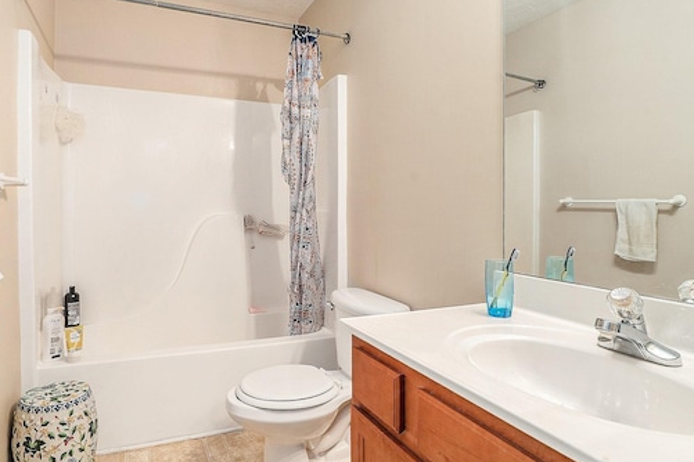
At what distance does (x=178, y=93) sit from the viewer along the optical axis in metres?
2.68

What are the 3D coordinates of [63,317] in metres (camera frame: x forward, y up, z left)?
(1.96, -0.42, 1.38)

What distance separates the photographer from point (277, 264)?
9.72 feet

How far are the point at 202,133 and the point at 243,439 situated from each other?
1884 mm

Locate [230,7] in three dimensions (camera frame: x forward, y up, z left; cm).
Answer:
(277, 153, 80)

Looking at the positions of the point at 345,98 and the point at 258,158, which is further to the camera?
the point at 258,158

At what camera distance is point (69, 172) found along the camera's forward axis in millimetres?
2402

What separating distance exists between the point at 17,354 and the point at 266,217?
5.34 ft

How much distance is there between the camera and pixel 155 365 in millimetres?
1910

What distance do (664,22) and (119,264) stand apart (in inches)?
107

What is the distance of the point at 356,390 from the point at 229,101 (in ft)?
7.57

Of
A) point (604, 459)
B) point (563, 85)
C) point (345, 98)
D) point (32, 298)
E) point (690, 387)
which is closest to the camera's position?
point (604, 459)

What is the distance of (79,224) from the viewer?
2430 mm

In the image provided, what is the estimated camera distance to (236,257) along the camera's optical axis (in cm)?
284

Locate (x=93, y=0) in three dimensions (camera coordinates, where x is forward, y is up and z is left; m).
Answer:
(2.41, 1.40, 1.54)

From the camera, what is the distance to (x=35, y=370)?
1757mm

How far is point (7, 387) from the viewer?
1538 millimetres

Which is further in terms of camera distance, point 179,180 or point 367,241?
point 179,180

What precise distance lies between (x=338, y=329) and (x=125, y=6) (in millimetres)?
2370

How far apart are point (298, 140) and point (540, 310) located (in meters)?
1.54

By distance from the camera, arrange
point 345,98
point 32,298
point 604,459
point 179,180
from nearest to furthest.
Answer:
point 604,459, point 32,298, point 345,98, point 179,180

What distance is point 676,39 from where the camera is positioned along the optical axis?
0.93 metres
